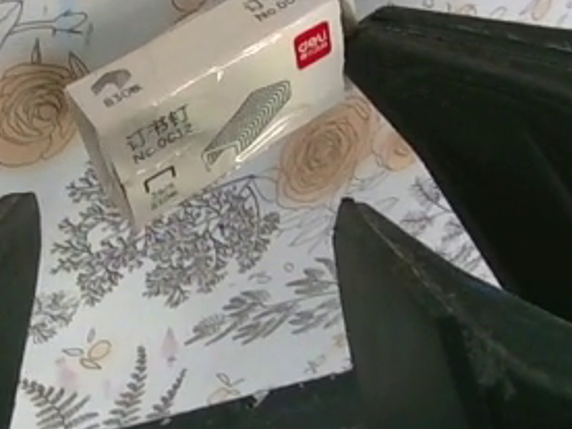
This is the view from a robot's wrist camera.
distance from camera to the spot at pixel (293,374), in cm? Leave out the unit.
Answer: 32.8
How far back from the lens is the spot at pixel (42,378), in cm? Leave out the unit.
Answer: 22.9
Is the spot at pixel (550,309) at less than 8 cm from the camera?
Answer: no
